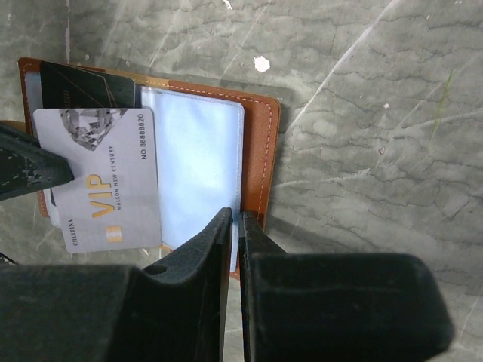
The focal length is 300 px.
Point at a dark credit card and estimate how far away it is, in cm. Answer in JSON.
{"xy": [69, 87], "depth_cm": 15.1}
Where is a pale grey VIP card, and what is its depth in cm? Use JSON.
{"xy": [108, 207], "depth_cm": 16.8}
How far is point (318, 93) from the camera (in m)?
0.126
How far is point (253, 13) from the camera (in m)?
0.126
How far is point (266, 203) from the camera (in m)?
0.147
